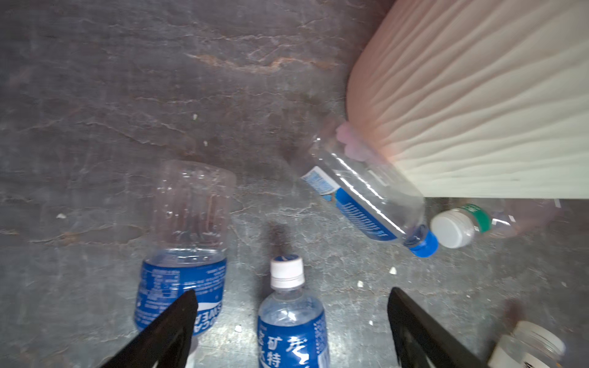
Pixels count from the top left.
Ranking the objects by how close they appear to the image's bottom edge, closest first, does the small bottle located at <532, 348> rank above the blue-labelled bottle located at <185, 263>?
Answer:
Yes.
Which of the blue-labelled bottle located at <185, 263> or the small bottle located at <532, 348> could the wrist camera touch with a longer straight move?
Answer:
The small bottle.
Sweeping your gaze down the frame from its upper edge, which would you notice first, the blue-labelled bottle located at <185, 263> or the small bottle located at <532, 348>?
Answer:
The blue-labelled bottle.
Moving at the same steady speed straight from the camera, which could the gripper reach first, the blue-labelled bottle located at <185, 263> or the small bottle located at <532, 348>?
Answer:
The blue-labelled bottle.
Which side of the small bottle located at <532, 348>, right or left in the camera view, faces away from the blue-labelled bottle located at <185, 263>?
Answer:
Right.
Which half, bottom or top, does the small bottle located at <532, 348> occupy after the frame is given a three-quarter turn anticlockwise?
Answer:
Bottom.
